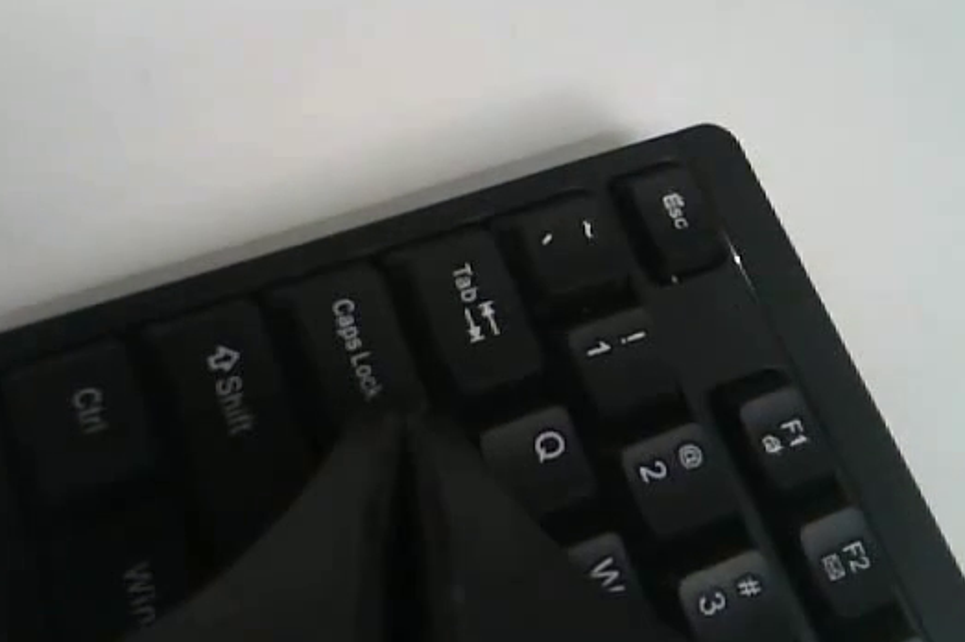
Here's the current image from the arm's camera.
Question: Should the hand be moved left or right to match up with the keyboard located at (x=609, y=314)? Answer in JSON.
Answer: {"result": "right"}

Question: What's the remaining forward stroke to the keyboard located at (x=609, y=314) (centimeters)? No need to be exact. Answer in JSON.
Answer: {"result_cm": 3}

